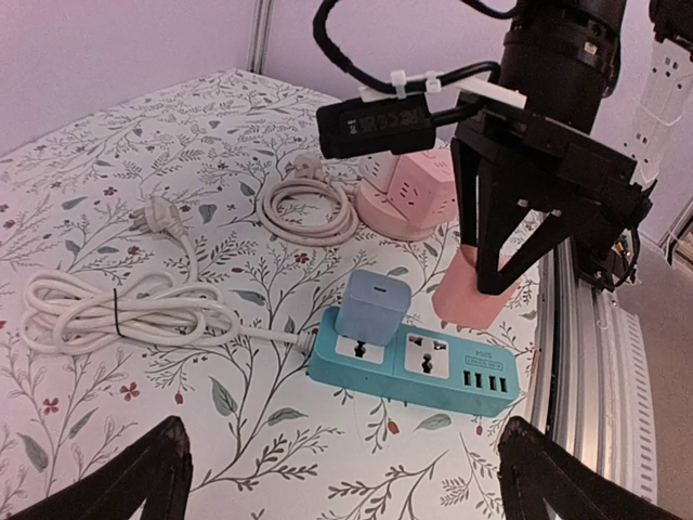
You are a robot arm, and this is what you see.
What's the distance to point (340, 373) from the camera position? Round it. 10 in
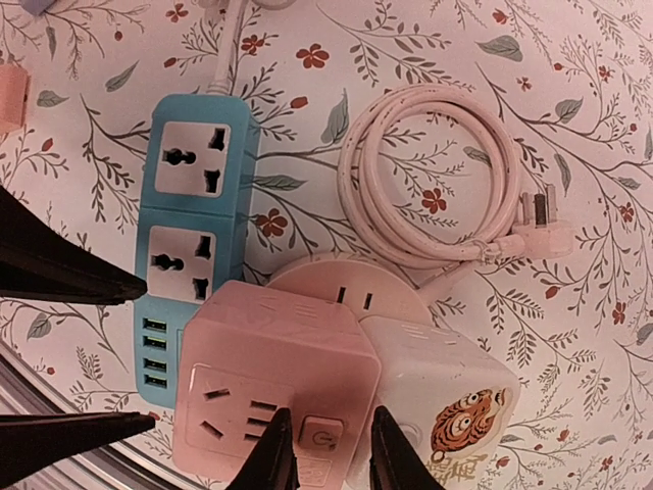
What's the distance to point (342, 41) from the camera position? Round it. 7 in
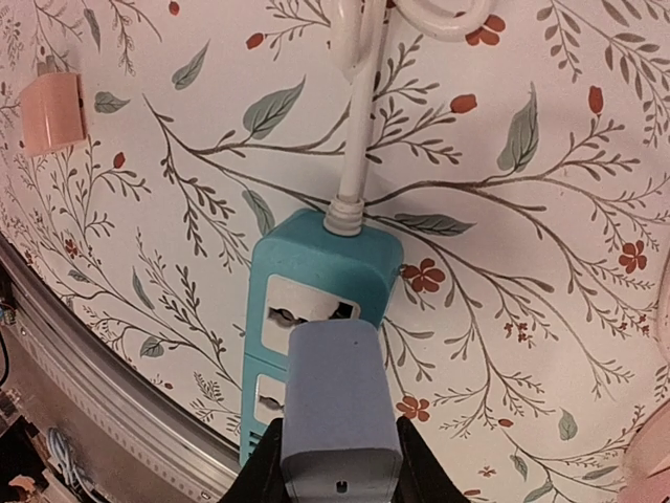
What's the distance to point (311, 196) from the camera position? Round it. 5 in
